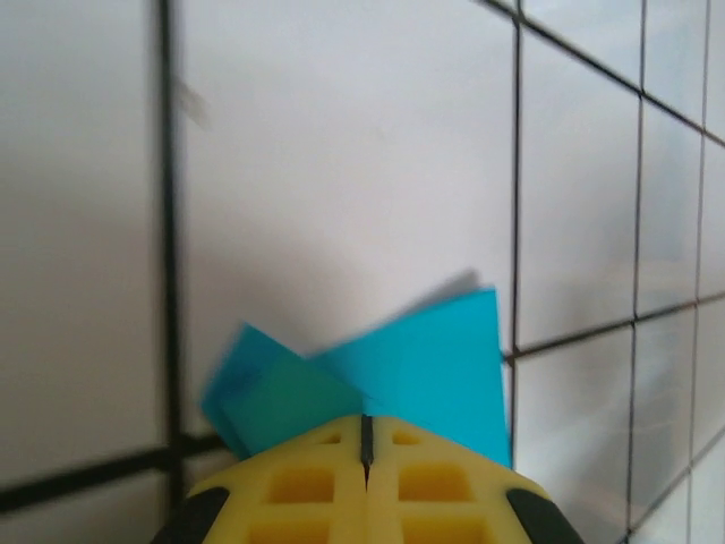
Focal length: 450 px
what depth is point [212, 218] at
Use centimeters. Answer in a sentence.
Point [212, 218] appears at a camera distance of 7.5 centimeters.

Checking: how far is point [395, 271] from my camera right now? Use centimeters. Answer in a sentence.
Seen from the camera, point [395, 271] lies at a depth of 10.3 centimeters.

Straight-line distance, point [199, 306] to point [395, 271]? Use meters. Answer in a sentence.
Measured in 3D, the distance from point [199, 306] to point [395, 271] is 0.045 meters.

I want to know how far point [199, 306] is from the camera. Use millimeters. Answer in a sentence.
Point [199, 306] lies at roughly 74 millimeters from the camera.

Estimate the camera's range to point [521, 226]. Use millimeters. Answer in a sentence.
Relative to the camera, point [521, 226] sits at a depth of 136 millimeters.

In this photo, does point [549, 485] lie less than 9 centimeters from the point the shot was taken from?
Nope

